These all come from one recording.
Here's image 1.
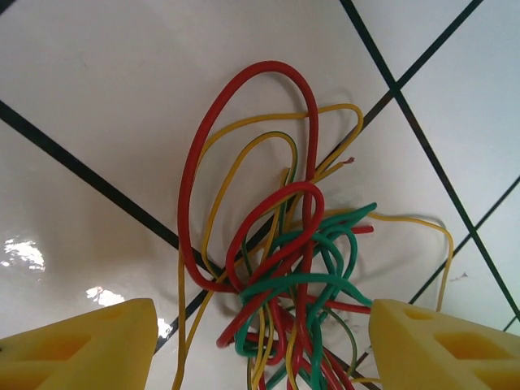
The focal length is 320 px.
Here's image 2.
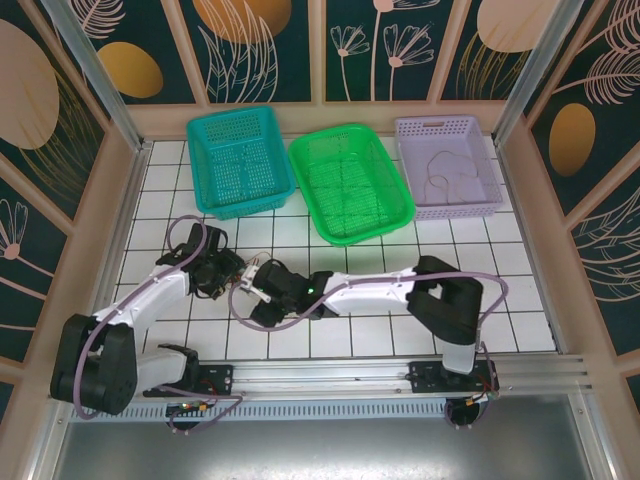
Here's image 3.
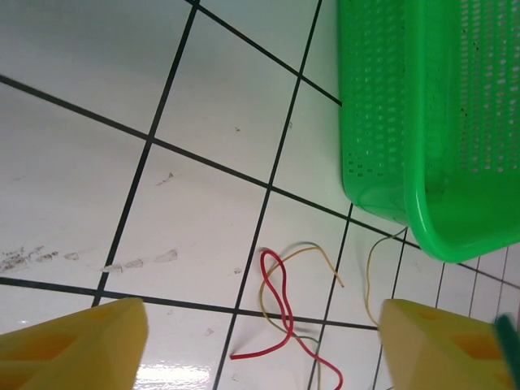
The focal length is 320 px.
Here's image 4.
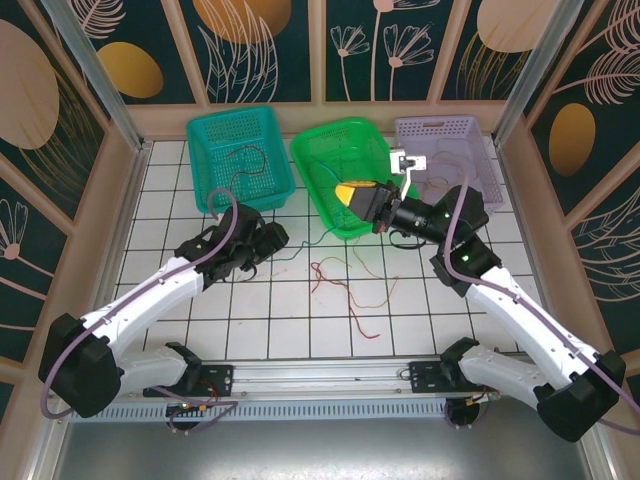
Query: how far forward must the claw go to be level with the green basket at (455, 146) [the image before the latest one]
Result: 31.8 centimetres
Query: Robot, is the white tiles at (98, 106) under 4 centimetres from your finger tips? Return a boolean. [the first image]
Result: false
